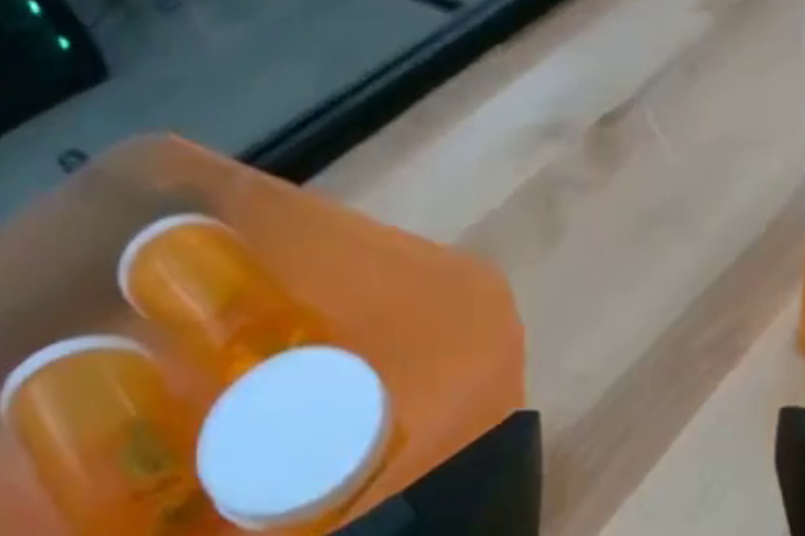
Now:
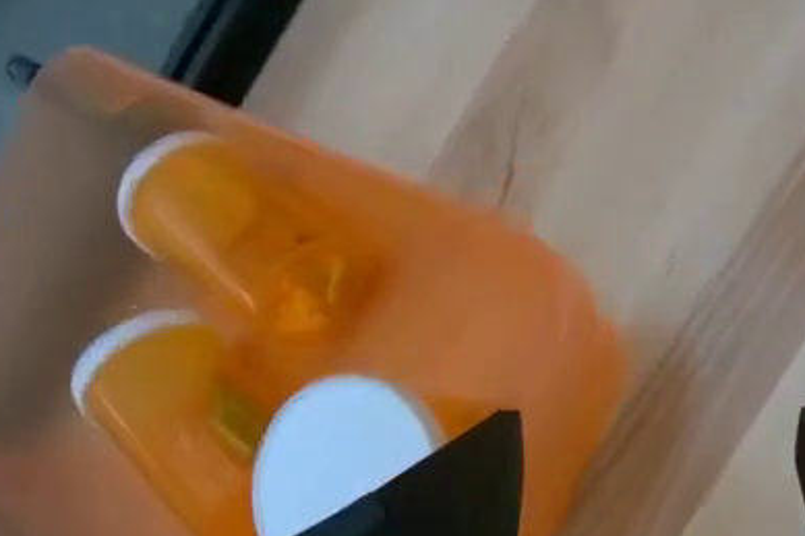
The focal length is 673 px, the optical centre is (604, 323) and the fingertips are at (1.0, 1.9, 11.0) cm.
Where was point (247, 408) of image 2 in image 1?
[162, 449]
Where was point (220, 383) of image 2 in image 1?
[148, 422]
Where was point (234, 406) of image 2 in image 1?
[151, 446]
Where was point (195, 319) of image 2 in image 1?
[150, 358]
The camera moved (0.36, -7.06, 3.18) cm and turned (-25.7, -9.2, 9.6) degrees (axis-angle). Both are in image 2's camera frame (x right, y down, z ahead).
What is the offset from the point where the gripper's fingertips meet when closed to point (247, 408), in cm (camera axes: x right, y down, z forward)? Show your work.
Match in image 1: (162, 449)
Lens distortion: small
Without the rotation = (162, 449) rotated by (25.7, 9.2, -9.6) degrees = (305, 203)
Shift in y = 203 - 408 = -205 px
Pixels from centre = 203 - 323 = -120 px
Depth = (focal length · move down - pixels from centre · move ahead) / shift = (673 · (-7.06) - (-120) · 3.18) / (-205) = (-4751.38 - (-381.6)) / (-205) = -4369.78 / (-205) = 21.3 cm
Right of the camera = (x - centre x) · depth / focal length = (247 - 604) · 21.3 / 673 = -11.3 cm
Down from the camera = (y - centre y) · depth / focal length = (408 - 323) · 21.3 / 673 = 2.7 cm
Offset = (right, down, depth) - fingertips = (-11.3, 2.7, 21.3) - (1.0, 1.9, 11.0) = (-12.3, 0.8, 10.3) cm
Would closing now pinch that exact spot? no
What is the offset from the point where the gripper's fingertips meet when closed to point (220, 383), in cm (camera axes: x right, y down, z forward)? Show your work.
Match in image 1: (148, 422)
Lens distortion: small
Without the rotation = (148, 422) rotated by (25.7, 9.2, -9.6) degrees = (284, 181)
Shift in y = 181 - 383 = -202 px
Pixels from centre = 181 - 323 = -142 px
Depth = (focal length · move down - pixels from centre · move ahead) / shift = (673 · (-7.06) - (-142) · 3.18) / (-202) = (-4751.38 - (-451.56)) / (-202) = -4299.82 / (-202) = 21.3 cm
Right of the camera = (x - centre x) · depth / focal length = (220 - 604) · 21.3 / 673 = -12.2 cm
Down from the camera = (y - centre y) · depth / focal length = (383 - 323) · 21.3 / 673 = 1.9 cm
Offset = (right, down, depth) - fingertips = (-12.2, 1.9, 21.3) - (1.0, 1.9, 11.0) = (-13.2, 0.0, 10.3) cm
Would closing now pinch that exact spot? no
